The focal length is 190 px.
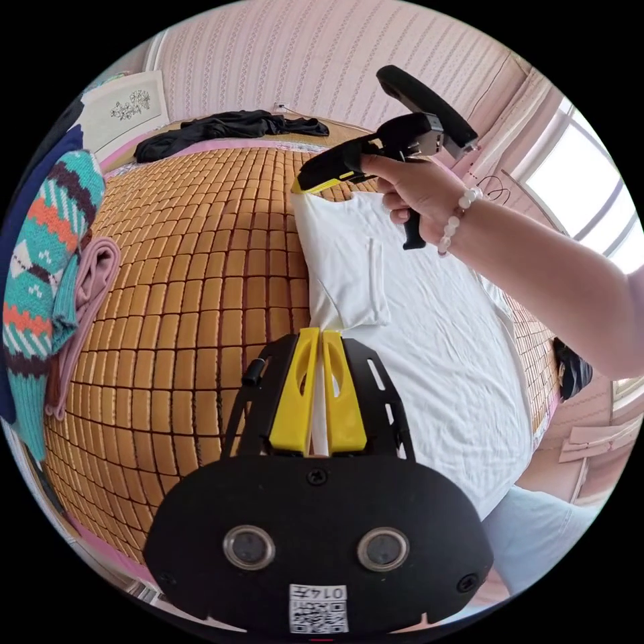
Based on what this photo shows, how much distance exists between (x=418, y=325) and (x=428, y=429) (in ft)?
0.45

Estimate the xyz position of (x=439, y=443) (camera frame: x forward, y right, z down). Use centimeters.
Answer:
(17.6, 13.7, 13.8)

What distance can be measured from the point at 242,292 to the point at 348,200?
0.986ft

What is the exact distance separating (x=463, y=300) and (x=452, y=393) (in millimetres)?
198

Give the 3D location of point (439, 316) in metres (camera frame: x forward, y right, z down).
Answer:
(0.268, 0.183, -0.017)

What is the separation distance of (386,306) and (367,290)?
0.03 m

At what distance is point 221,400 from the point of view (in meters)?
0.15

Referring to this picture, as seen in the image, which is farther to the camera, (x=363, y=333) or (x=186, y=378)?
(x=363, y=333)

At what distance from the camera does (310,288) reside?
216 mm

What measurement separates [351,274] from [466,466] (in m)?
0.32

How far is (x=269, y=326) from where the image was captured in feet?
0.63

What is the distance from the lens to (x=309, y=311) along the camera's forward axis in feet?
0.69

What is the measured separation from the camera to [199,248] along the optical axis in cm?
20.4

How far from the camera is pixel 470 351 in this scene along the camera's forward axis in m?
0.26

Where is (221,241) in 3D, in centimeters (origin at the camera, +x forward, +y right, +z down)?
(21.5, -14.0, -11.6)

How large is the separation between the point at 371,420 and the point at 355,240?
0.912 ft

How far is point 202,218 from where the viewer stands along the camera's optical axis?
0.737ft

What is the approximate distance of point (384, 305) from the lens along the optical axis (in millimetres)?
241

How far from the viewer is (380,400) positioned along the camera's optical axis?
7.5 centimetres

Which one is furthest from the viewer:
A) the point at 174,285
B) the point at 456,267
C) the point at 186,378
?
the point at 456,267

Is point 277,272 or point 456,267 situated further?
point 456,267

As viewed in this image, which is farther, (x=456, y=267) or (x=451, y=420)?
(x=456, y=267)

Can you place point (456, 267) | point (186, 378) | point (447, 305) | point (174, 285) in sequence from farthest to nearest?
point (456, 267), point (447, 305), point (174, 285), point (186, 378)
